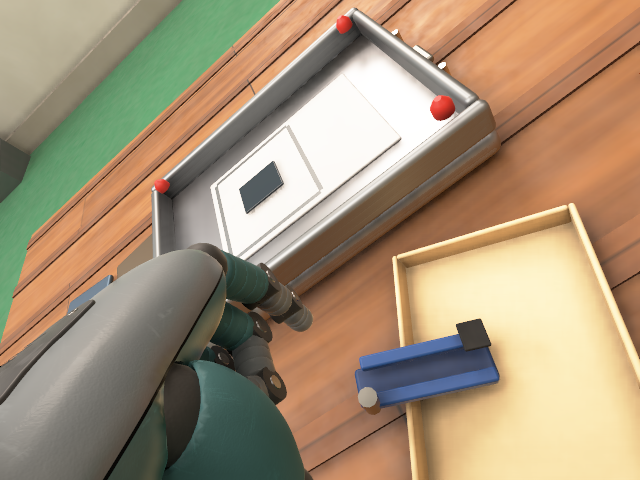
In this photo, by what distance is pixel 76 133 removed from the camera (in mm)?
1895

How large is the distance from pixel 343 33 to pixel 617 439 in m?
0.48

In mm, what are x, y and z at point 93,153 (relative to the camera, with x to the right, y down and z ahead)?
(-877, -335, 1584)

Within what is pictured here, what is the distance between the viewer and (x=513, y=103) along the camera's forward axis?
14.05 inches

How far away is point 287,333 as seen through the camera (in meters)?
0.38

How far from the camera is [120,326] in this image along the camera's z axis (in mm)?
91

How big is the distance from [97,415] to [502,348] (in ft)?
0.83

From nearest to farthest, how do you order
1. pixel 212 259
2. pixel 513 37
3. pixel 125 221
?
pixel 212 259 → pixel 513 37 → pixel 125 221

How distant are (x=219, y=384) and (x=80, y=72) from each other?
8.108 ft

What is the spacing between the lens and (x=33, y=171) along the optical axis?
6.605ft

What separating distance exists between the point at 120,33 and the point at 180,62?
0.76m

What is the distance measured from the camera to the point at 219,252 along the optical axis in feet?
0.47

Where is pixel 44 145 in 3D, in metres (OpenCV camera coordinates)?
(-1.457, -0.500, 2.164)

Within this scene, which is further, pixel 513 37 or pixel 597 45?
pixel 513 37

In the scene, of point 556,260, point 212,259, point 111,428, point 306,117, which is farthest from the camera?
point 306,117

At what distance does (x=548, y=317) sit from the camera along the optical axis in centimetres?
25.9

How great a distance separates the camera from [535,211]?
0.989 feet

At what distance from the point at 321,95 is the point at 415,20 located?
155 millimetres

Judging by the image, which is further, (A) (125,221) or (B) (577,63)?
(A) (125,221)

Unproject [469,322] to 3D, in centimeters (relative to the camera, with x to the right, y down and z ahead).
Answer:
(9.4, 5.2, 25.6)

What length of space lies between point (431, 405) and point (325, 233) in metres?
0.15

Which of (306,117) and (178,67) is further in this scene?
(178,67)

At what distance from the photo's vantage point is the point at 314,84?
519 millimetres
